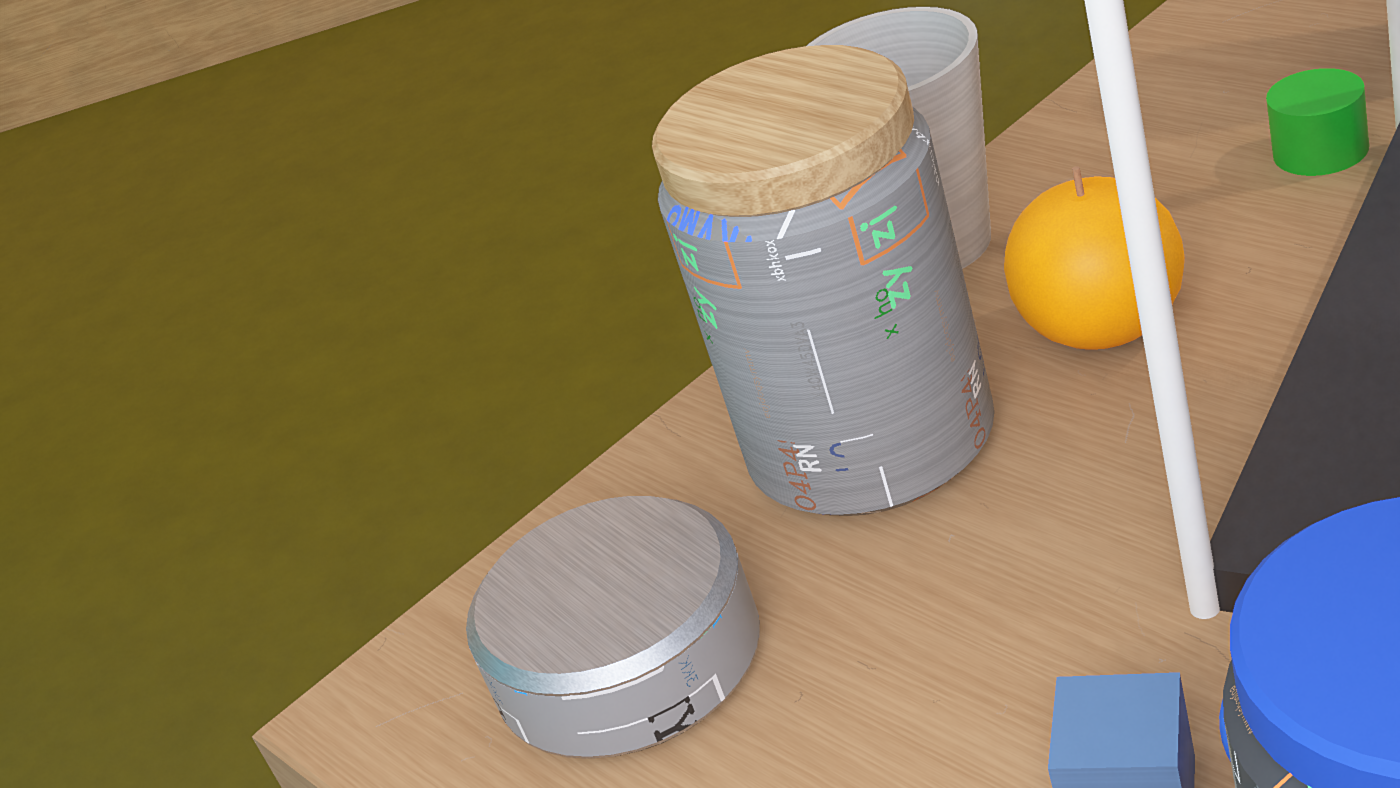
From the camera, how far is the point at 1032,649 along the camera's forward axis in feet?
1.769

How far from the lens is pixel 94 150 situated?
9.698ft

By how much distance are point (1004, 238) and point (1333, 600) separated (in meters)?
0.369

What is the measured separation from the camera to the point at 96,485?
214.2 centimetres

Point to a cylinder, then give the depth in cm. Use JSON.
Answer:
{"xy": [1318, 121], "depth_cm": 67.8}

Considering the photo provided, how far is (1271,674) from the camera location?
350 millimetres

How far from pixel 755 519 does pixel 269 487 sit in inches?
59.04

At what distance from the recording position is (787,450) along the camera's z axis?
593mm

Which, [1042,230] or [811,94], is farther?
[1042,230]

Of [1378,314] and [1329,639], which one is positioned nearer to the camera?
[1329,639]

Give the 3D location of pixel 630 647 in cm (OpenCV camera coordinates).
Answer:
(-2.0, 7.2, 53.4)

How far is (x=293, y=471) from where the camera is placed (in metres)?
2.052

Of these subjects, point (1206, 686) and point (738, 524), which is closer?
point (1206, 686)

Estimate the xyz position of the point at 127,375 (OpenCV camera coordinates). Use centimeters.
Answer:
(-71.0, -2.3, 233.2)

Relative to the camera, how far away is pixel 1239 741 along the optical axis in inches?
14.32

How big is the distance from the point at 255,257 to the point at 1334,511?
2.125 metres

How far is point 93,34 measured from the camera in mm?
3060

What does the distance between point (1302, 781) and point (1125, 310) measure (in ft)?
0.943

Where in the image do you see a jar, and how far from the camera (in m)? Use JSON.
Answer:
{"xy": [825, 278], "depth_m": 0.549}
